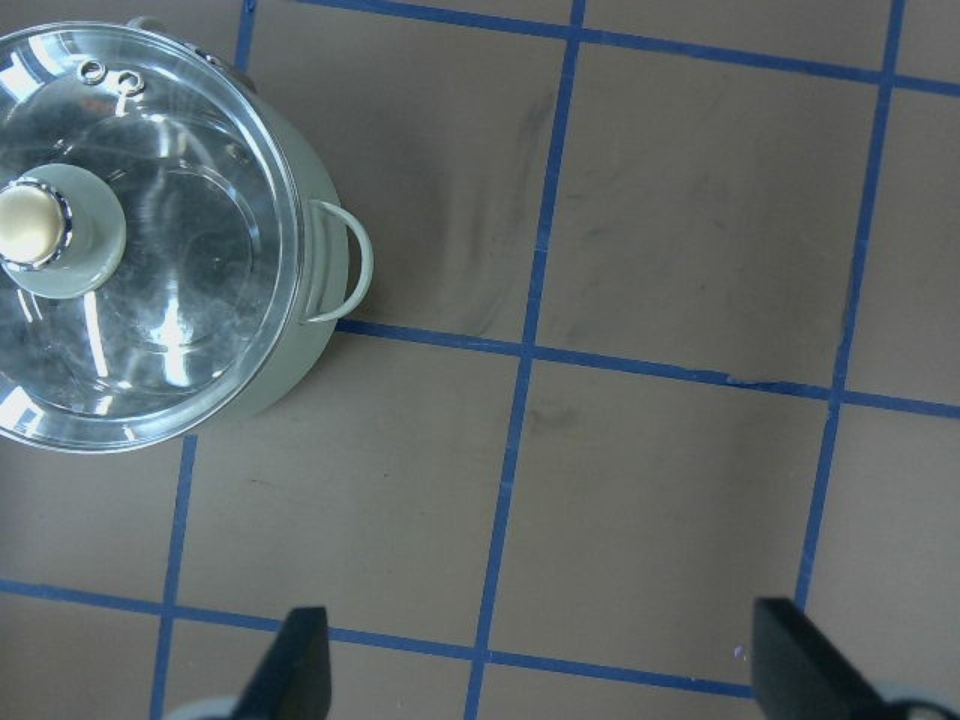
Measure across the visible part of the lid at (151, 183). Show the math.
Actual span ≈ 23.0 cm
Edges: (151, 33), (151, 443)
Span in the image = 443 - 33 = 410 px
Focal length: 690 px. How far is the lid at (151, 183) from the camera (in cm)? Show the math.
Depth = focal length · actual span / span in the image = 690 · 23.0 / 410 = 38.7 cm
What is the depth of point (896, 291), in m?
0.52
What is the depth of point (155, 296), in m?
0.39
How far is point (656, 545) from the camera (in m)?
0.53
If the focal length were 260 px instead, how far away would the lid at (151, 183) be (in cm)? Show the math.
Depth = focal length · actual span / span in the image = 260 · 23.0 / 410 = 14.6 cm
